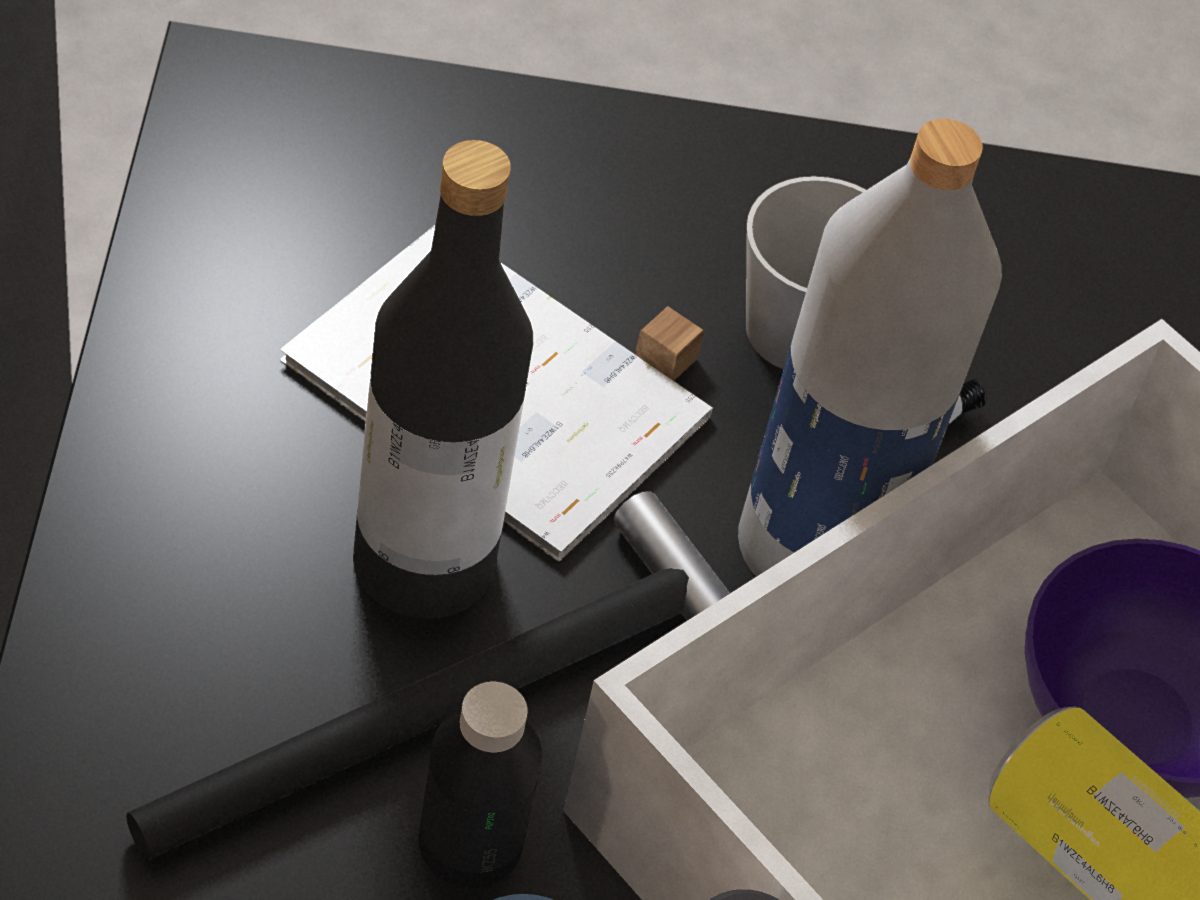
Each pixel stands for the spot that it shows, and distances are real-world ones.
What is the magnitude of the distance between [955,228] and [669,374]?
12.12 inches

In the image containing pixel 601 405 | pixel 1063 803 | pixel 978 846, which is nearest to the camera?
pixel 1063 803

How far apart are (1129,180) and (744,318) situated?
0.944ft

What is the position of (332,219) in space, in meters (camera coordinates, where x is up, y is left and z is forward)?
(0.135, 0.157, 1.528)

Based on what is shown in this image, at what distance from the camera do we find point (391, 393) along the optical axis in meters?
1.237

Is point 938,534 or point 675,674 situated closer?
point 675,674

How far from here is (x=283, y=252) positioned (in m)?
1.508

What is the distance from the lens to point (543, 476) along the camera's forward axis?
1.419 m

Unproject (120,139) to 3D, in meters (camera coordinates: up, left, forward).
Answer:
(0.335, 0.517, 2.814)

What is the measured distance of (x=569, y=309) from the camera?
1.509 m

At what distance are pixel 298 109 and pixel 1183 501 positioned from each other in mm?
574

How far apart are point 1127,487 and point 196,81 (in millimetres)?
606

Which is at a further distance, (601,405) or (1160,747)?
(601,405)

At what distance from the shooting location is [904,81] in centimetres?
303.2

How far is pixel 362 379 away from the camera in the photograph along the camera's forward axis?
4.739 feet

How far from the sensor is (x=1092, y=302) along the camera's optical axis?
1567mm

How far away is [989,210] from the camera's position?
1.604m
